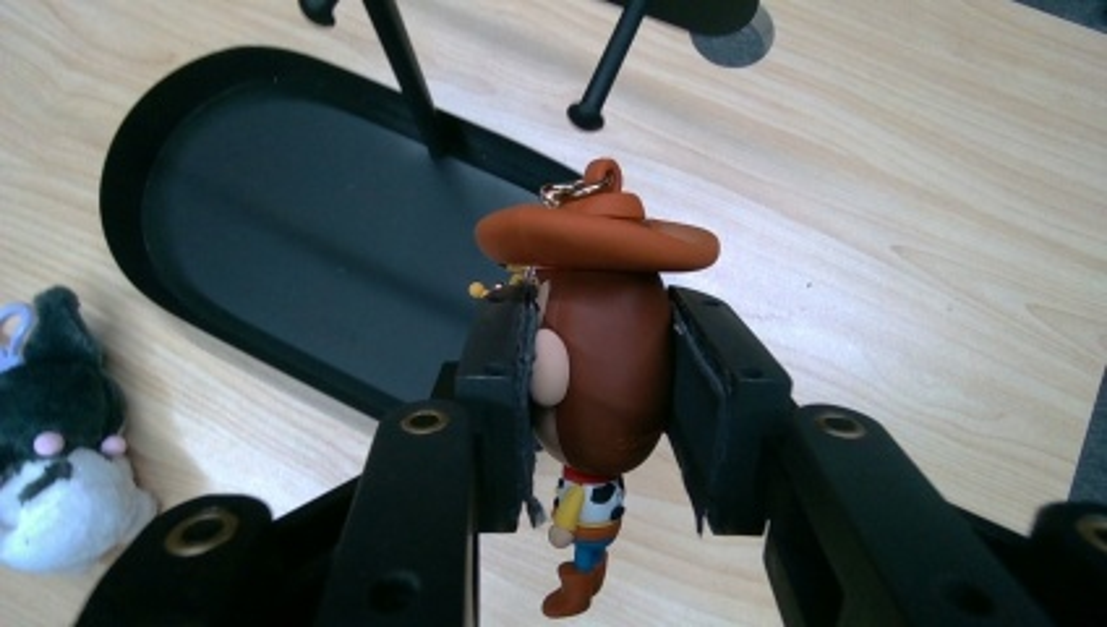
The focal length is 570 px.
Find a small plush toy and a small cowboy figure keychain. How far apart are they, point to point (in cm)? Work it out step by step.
Small plush toy: pixel (74, 505), depth ≈ 24.8 cm
Small cowboy figure keychain: pixel (593, 249), depth ≈ 8.8 cm
Difference across the image ≈ 23.6 cm
Depth difference = 24.8 - 8.8 = 16.0 cm
Straight-line distance = √(difference across the image² + depth difference²) = √(23.6² + 16.0²) = 28.5 cm
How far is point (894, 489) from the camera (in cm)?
6.1
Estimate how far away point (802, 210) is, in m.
0.312
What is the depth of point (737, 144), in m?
0.320
